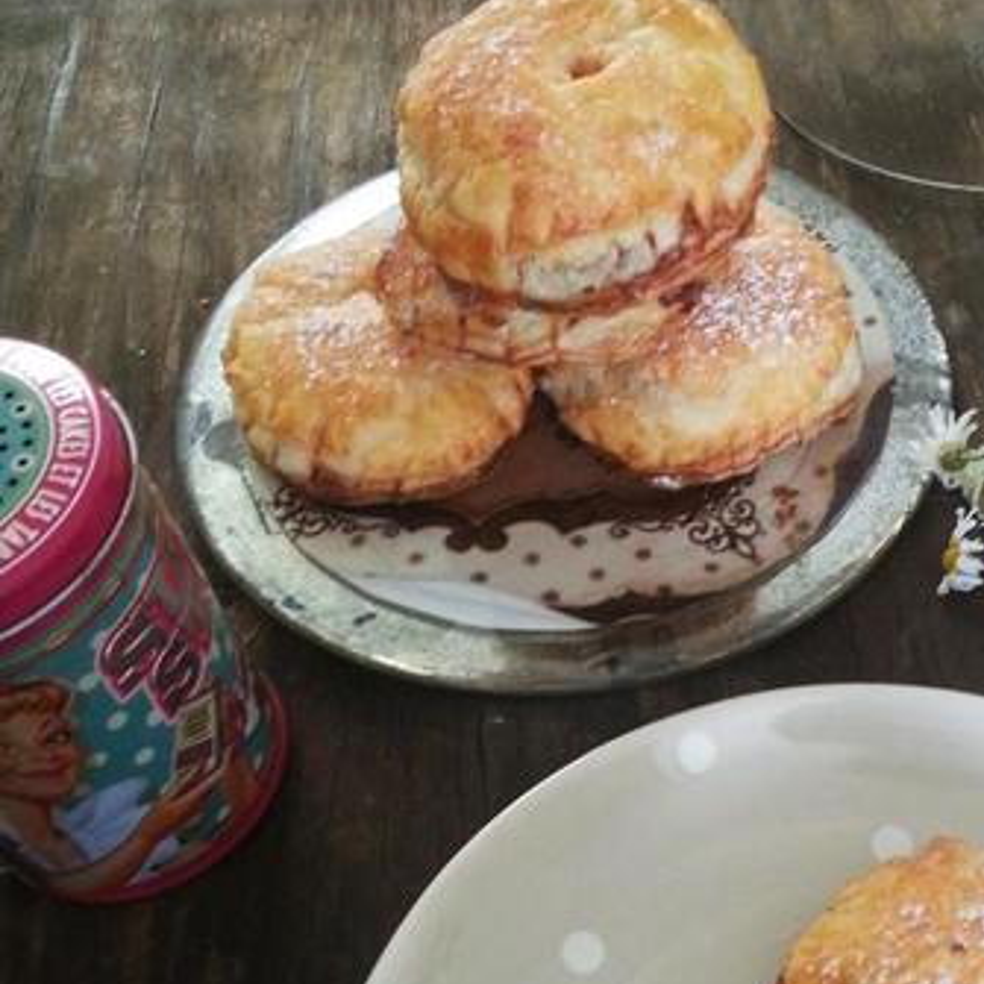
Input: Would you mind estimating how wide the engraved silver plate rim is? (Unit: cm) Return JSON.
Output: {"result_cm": 17.8}
